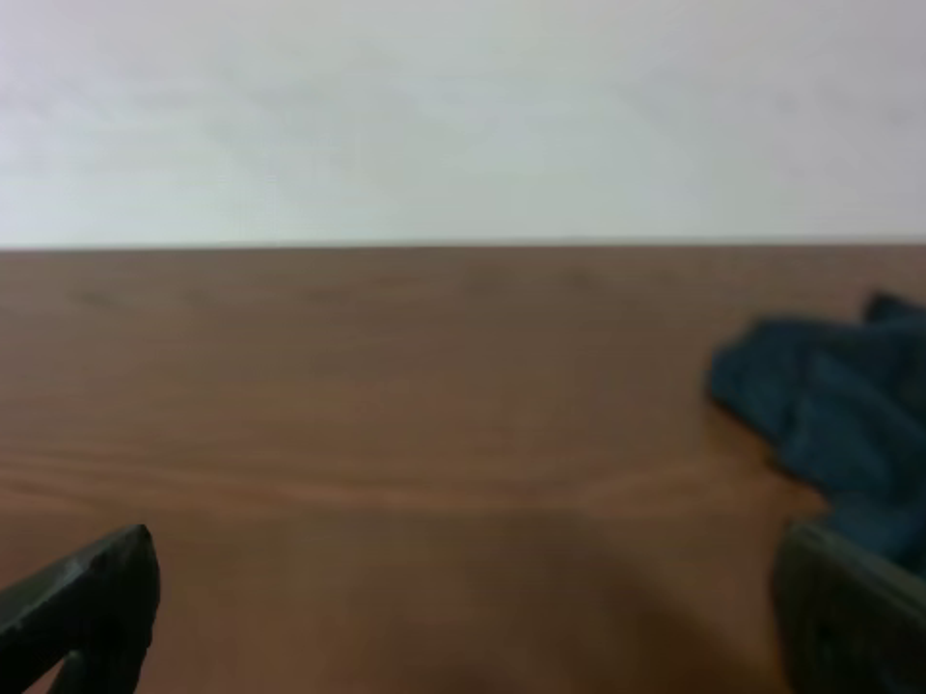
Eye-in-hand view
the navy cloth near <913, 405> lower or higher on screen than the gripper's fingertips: higher
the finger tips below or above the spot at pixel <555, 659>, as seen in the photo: above
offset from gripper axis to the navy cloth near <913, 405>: right by 24.5 cm; down by 9.9 cm
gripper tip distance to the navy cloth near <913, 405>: 34.6 cm
